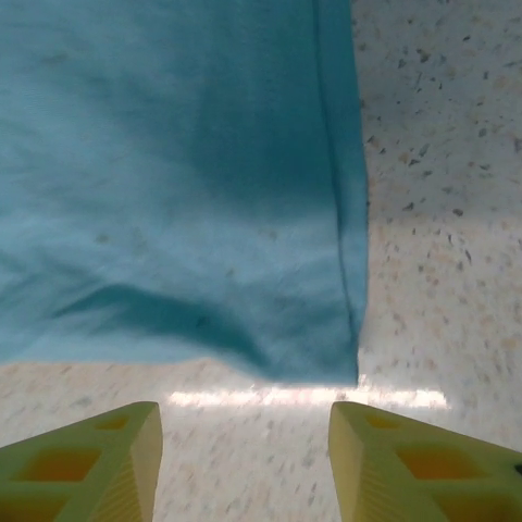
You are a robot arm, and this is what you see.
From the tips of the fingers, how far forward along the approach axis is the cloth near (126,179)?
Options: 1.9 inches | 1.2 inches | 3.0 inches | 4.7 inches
3.0 inches

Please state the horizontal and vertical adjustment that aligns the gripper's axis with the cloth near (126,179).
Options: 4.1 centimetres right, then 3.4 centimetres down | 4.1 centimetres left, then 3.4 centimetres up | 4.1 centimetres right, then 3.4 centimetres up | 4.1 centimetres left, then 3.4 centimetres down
4.1 centimetres left, then 3.4 centimetres up

